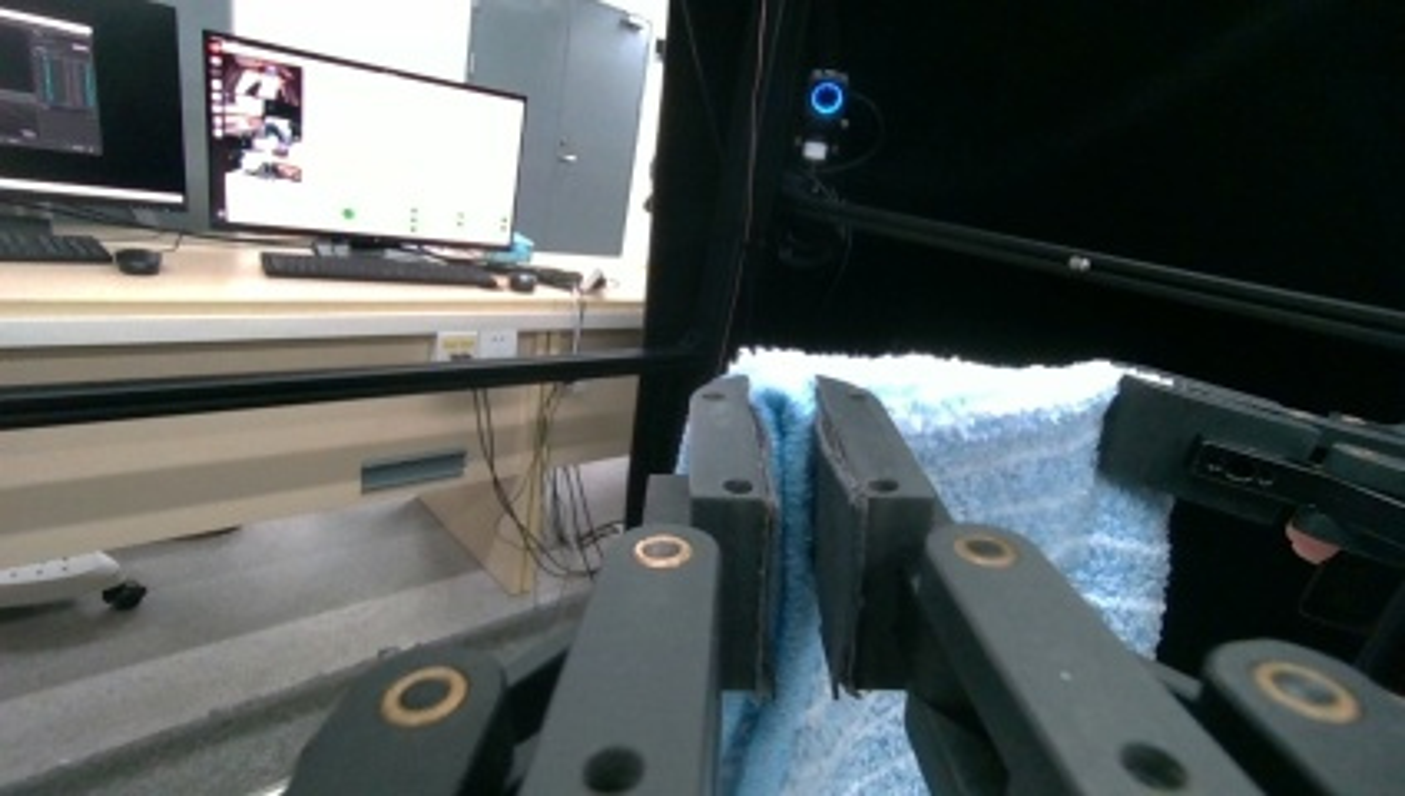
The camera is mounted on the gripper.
Side to side, the width of the lit monitor near (356, 140) is about 0.34 meters.
